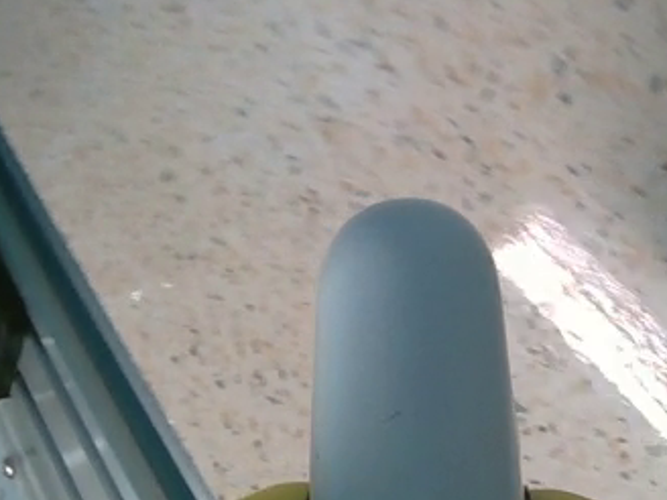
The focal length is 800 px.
[request] Which has the larger distance to the camera, the surface at <430, 222> or the surface at <169, 161>?
[reply] surface at <169, 161>
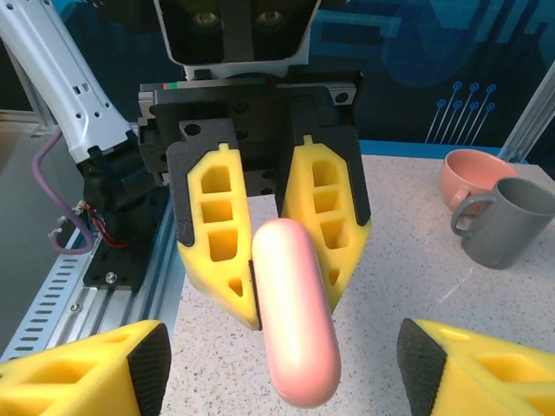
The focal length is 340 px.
[request] Which has the larger distance to the camera, the surface at <205, 321> or the surface at <70, 175>?
[reply] surface at <70, 175>
